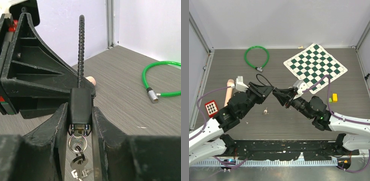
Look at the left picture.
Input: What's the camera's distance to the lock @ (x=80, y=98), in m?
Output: 0.127
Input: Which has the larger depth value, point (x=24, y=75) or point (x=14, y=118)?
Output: point (x=14, y=118)
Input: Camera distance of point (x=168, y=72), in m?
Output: 0.641
